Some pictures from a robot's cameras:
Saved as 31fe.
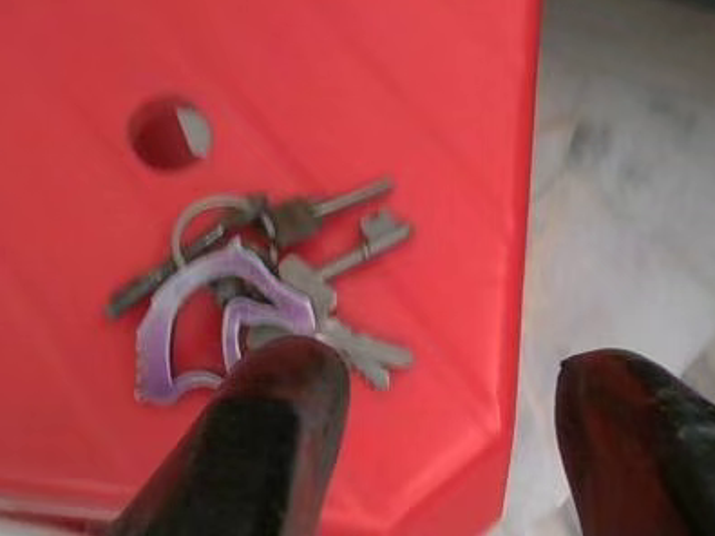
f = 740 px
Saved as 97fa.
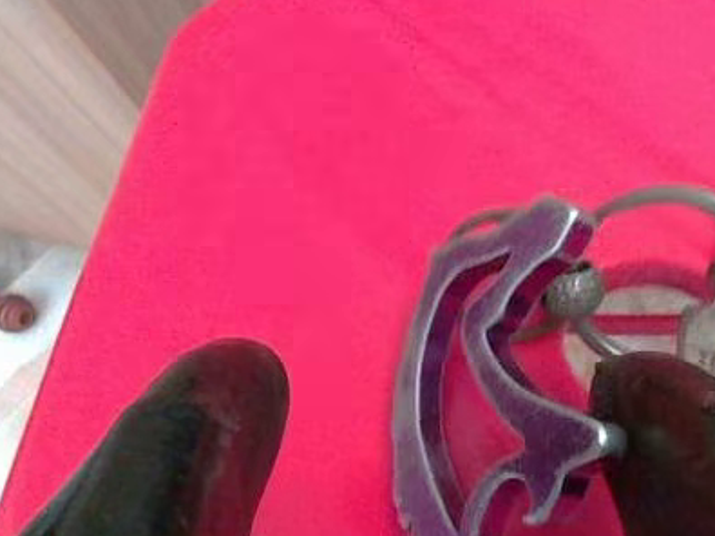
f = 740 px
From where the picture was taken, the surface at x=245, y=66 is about 20 cm away.
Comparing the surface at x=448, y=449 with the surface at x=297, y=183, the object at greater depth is the surface at x=297, y=183.
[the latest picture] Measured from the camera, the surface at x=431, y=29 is 18 cm away.
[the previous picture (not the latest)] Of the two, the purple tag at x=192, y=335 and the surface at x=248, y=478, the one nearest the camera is the surface at x=248, y=478.
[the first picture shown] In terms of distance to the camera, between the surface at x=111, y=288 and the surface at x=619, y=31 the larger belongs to the surface at x=619, y=31.
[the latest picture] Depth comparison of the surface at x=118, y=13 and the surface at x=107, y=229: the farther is the surface at x=118, y=13.
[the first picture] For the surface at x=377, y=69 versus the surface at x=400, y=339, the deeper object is the surface at x=377, y=69.
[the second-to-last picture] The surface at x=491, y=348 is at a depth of 25 cm.
